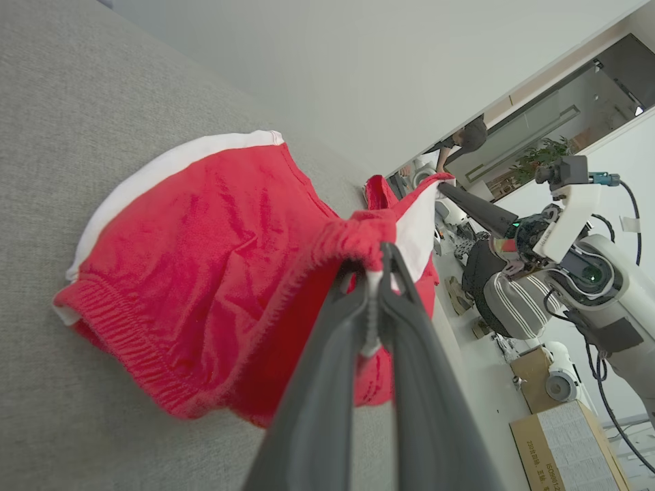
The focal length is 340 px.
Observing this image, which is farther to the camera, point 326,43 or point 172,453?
point 326,43

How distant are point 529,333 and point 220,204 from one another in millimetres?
1923

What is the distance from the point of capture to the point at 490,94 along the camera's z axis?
1005mm

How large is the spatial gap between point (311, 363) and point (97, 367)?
0.15 m

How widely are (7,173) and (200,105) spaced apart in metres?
0.20

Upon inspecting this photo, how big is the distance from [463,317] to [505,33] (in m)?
1.58

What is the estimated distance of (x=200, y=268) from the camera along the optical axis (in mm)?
230

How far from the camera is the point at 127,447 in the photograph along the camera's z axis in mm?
167

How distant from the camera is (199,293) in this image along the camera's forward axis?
0.711 ft

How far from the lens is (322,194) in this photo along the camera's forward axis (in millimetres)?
447

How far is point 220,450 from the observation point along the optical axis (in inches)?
7.93

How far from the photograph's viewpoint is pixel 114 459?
0.16m

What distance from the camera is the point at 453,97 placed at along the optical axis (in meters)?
0.99

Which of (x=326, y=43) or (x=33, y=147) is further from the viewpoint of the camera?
(x=326, y=43)

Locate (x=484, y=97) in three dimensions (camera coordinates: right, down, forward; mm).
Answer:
(512, -484, 1015)

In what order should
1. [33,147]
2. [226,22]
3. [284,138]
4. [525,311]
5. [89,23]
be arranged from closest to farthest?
1. [33,147]
2. [89,23]
3. [284,138]
4. [226,22]
5. [525,311]

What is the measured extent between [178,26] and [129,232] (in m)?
0.59

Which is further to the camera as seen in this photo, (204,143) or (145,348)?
(204,143)

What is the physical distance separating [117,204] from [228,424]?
15.2 cm

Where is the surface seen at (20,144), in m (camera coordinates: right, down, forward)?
(-0.167, -0.055, 0.189)

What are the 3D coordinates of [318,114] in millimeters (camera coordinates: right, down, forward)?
(-24, -360, 904)

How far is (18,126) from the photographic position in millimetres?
192

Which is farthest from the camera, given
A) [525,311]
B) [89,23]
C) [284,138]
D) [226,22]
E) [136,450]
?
[525,311]
